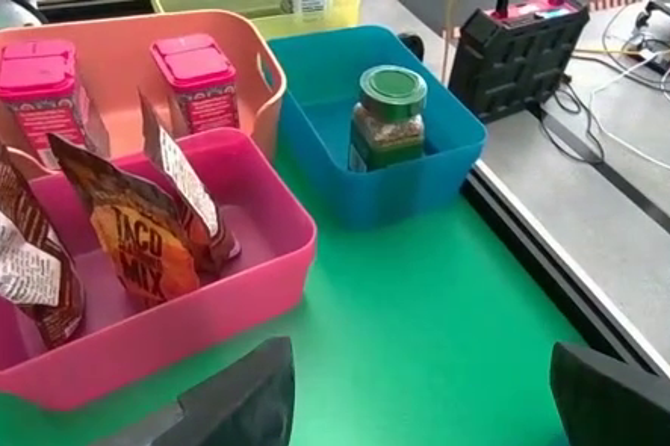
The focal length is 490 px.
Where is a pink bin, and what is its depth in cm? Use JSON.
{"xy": [130, 340], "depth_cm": 25.7}
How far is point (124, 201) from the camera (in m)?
0.25
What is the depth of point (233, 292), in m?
0.28
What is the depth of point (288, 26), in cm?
47.1
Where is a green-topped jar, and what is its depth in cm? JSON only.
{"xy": [386, 142], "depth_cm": 33.7}
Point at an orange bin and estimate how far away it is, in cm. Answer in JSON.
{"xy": [111, 40], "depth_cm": 39.8}
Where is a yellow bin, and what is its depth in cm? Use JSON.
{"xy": [279, 24], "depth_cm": 46.7}
